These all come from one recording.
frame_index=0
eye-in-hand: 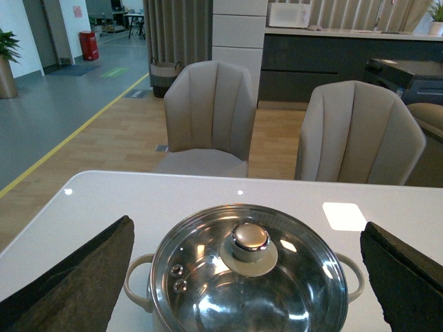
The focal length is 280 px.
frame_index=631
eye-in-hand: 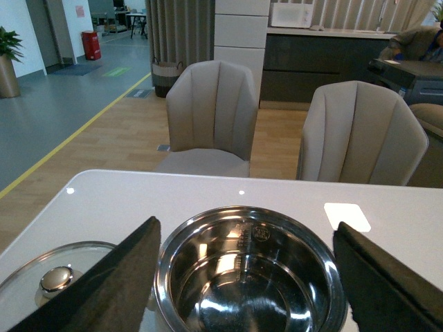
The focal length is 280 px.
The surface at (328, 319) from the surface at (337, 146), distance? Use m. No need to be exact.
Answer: 0.95
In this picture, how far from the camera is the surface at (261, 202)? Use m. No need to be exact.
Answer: 0.71
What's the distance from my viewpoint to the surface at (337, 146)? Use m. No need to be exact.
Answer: 1.15
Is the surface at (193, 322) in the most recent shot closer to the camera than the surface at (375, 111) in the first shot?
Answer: yes
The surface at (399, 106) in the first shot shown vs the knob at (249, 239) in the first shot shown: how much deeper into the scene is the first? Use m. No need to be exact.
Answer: 0.77
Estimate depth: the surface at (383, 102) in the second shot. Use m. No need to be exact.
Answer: 1.10
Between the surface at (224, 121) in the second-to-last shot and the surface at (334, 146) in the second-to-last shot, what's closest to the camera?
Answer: surface at (334, 146) in the second-to-last shot
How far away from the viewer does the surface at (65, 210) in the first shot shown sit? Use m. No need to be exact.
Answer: 0.66
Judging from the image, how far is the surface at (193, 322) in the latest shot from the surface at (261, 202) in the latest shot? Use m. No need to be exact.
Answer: 0.37
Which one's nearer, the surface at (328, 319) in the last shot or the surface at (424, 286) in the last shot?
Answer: surface at (424, 286) in the last shot
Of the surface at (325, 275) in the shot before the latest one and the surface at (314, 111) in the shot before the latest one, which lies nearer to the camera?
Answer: surface at (325, 275) in the shot before the latest one
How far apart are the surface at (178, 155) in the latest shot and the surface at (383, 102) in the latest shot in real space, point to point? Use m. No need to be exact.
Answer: 1.00
